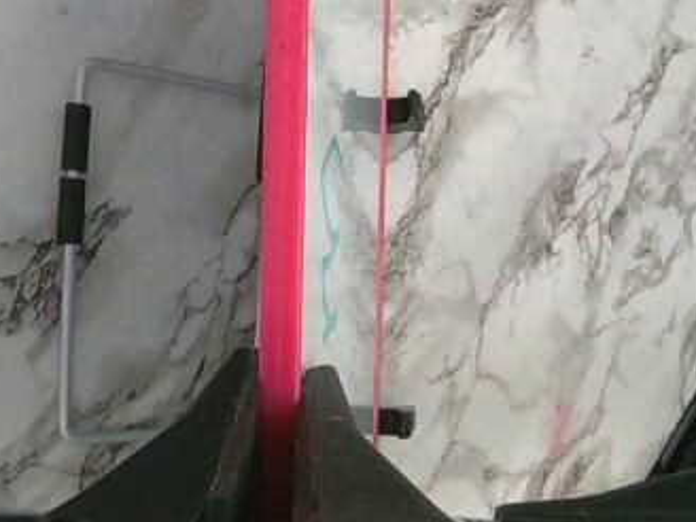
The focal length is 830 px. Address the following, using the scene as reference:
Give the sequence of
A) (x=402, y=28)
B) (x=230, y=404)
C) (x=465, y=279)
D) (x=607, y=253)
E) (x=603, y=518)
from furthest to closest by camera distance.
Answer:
(x=607, y=253)
(x=465, y=279)
(x=402, y=28)
(x=603, y=518)
(x=230, y=404)

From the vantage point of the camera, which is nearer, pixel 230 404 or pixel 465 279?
pixel 230 404

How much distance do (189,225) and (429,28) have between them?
0.179m

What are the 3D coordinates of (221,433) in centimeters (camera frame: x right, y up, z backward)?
(-1.6, -2.2, -10.3)

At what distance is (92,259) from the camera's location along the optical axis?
1.090 ft

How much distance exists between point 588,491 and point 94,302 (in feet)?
1.161

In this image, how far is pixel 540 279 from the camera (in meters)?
0.505

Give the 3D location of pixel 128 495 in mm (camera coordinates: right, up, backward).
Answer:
(-22, -24, -83)

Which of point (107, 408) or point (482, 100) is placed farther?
point (482, 100)

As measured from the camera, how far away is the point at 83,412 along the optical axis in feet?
1.081

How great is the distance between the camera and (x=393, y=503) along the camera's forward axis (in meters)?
0.084

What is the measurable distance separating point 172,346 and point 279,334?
9.56 inches

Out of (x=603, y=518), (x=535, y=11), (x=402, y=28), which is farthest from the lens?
(x=535, y=11)

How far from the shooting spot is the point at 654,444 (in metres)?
0.583

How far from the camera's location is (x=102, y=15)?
33.5cm

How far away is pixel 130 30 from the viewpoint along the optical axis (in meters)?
0.342

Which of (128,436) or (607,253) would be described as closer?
(128,436)

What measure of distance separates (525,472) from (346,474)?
43.2 centimetres

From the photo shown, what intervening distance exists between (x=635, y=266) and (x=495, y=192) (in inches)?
5.73

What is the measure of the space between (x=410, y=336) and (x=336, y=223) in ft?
0.250

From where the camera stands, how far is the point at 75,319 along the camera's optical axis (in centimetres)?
32.8

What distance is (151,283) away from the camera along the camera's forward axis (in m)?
0.348

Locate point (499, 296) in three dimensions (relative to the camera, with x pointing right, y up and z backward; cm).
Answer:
(8.7, -2.0, -48.3)
